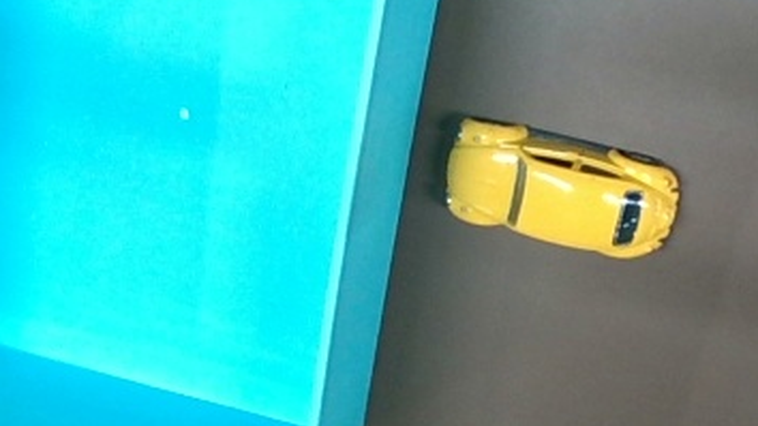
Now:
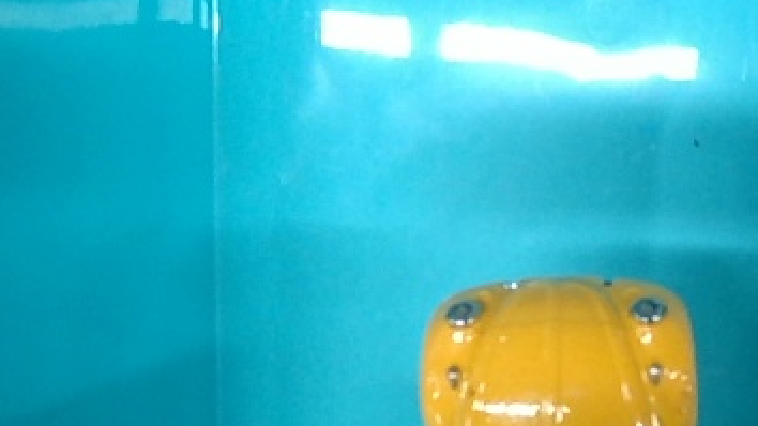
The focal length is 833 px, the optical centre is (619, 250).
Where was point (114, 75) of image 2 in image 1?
out of view
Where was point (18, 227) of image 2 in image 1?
out of view
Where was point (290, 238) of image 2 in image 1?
[9, 5]
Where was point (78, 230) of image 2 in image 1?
out of view
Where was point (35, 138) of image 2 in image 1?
out of view
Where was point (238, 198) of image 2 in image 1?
out of view
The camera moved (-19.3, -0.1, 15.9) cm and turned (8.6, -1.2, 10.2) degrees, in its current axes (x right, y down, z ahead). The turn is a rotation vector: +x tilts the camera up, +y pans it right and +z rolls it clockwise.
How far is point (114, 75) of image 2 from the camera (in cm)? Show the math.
Same point in image 1: out of view, so can't triangulate
Estimated depth ≈ 19.7 cm
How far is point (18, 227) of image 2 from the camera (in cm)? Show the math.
Same point in image 1: out of view, so can't triangulate
Estimated depth ≈ 17.4 cm
